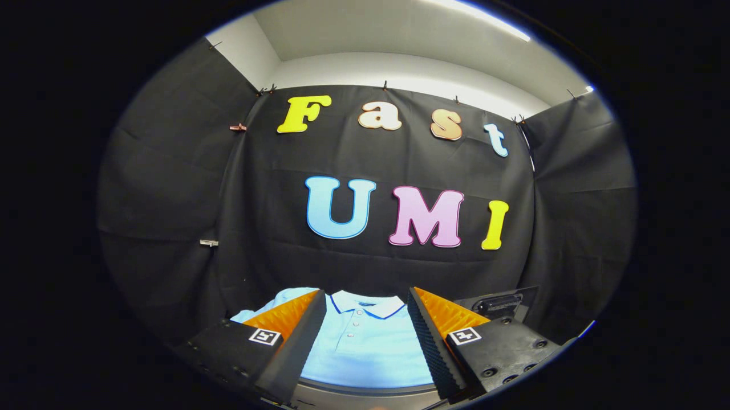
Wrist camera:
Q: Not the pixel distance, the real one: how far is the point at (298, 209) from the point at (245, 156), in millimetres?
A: approximately 514 mm
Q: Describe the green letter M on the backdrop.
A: The M is actually pink or light purple, not green.
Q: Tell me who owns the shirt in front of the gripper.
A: I can't tell from the photo who owns the shirt.
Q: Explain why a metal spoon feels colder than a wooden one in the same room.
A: Metal conducts heat away from your hand faster than wood does.
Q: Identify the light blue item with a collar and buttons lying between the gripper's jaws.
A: It is a short-buttoned polo shirt.
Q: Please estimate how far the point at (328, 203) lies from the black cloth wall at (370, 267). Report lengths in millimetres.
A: approximately 408 mm
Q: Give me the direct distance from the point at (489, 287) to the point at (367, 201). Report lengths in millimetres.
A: approximately 934 mm
